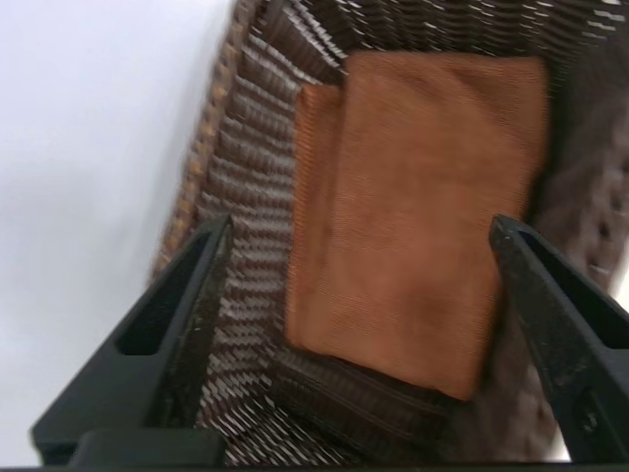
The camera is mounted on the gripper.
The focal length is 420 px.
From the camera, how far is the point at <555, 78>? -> About 8.0 in.
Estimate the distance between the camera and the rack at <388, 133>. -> No rack in view, so I can't say.
